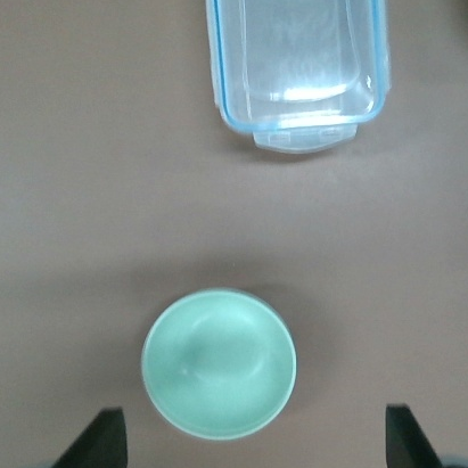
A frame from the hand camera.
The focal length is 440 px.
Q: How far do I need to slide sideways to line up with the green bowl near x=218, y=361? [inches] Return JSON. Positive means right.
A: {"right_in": -2.1}
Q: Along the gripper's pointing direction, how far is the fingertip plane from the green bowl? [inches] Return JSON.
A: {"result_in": 10.2}
